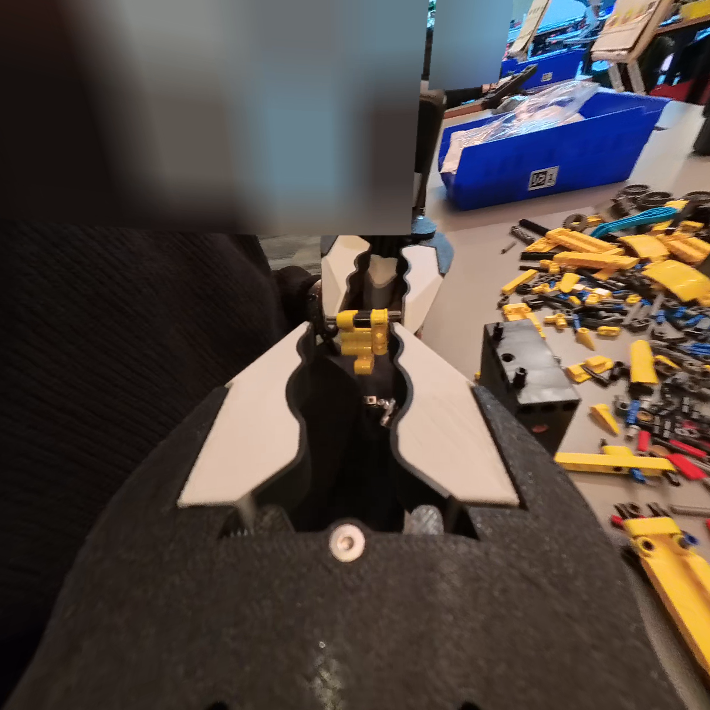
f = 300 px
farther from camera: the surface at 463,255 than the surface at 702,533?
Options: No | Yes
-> Yes
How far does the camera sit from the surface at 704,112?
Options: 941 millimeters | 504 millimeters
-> 504 millimeters
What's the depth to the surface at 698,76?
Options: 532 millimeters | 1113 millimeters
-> 1113 millimeters
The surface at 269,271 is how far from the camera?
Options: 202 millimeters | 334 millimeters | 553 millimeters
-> 334 millimeters
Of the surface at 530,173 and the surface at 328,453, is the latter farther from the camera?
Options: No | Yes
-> No
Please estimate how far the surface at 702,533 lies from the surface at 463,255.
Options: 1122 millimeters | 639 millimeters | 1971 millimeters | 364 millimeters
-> 364 millimeters
